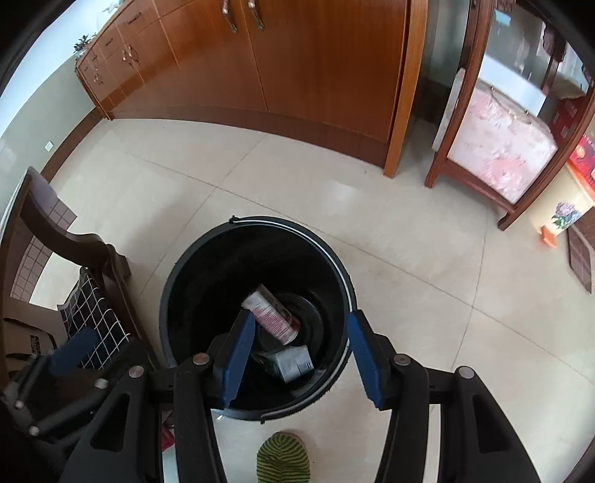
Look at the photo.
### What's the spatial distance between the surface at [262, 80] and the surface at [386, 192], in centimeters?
About 48.0 centimeters.

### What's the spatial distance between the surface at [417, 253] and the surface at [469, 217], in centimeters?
About 23.2 centimeters.

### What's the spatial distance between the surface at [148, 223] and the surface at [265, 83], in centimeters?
About 57.1 centimeters.

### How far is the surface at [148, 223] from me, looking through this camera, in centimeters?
That's 63.1 centimeters.

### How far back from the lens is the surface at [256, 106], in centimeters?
The camera is 61.6 centimeters from the surface at [256, 106].

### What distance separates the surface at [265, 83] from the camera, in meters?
Its depth is about 0.509 meters.

